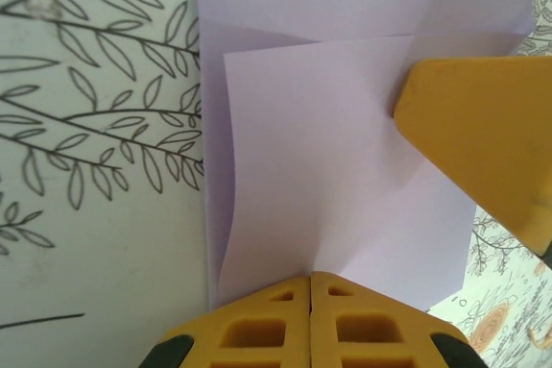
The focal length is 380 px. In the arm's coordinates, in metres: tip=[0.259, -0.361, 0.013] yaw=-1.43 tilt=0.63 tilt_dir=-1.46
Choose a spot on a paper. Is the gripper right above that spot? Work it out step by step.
Paper: pixel (338, 197)
Spot straight below the gripper: (304, 286)
Offset right in the image ≈ 0.009 m
Offset up in the image ≈ 0.024 m
Image right, in the arm's axes = (cos(yaw), sin(yaw)) = (cos(-1.43), sin(-1.43)) = (0.140, -0.990)
Image up, in the arm's axes = (-sin(yaw), cos(yaw)) = (0.990, 0.140)
Move = offset right × image right + offset up × image up = 0.009 × (0.140, -0.990) + 0.024 × (0.990, 0.140) = (0.025, -0.006) m
New position = tip + move = (0.259, -0.361) + (0.025, -0.006) = (0.284, -0.367) m
Distance to move = √(0.025² + (-0.006)²) = 0.026 m
Lined up (within 0.02 m)? 0.026 ≥ 0.02, so no
